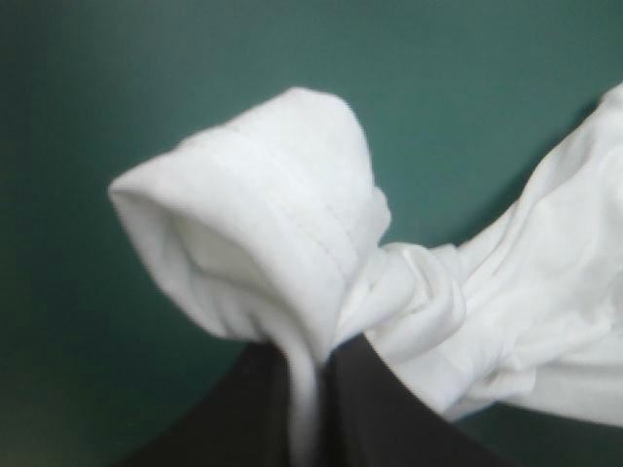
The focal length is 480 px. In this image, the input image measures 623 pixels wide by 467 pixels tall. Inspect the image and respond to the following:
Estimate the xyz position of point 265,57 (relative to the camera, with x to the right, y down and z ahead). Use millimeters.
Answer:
(-35, -127, 404)

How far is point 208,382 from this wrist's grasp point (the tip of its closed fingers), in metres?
0.263

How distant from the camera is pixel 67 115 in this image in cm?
37.2

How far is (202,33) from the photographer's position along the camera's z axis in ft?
1.309

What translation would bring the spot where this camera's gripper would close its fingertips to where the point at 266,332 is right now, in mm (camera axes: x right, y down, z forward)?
(-10, -7, -23)

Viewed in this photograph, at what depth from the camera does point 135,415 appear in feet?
1.125

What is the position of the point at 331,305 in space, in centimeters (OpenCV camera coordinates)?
(0.5, 1.9, 9.4)

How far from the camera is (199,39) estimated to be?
39.8 cm

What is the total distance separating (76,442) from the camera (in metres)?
0.333

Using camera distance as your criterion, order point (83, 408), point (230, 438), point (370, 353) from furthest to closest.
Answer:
point (83, 408) > point (370, 353) > point (230, 438)

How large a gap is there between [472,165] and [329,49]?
0.522ft

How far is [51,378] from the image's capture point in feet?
1.111

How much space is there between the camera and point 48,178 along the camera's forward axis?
36.3 cm

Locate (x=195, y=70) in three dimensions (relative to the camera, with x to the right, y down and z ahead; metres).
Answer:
(-0.091, -0.113, 0.393)

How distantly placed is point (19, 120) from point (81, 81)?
0.175 feet

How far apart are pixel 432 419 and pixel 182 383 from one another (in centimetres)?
31.7

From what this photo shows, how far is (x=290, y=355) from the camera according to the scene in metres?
0.092

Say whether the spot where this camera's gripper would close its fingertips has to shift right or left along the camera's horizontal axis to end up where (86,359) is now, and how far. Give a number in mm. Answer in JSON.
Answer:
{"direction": "left", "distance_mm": 159}

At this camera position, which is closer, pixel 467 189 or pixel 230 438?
pixel 230 438

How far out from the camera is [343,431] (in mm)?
68

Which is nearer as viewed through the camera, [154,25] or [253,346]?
[253,346]

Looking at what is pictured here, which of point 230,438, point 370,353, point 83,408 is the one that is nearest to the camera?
point 230,438

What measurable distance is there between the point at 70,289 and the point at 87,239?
37 mm

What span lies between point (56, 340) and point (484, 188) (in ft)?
1.164

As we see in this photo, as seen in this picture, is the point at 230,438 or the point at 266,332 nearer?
the point at 230,438

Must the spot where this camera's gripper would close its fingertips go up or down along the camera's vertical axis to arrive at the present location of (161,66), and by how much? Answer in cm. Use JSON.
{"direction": "up", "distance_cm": 14.6}

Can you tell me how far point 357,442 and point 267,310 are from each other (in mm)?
38
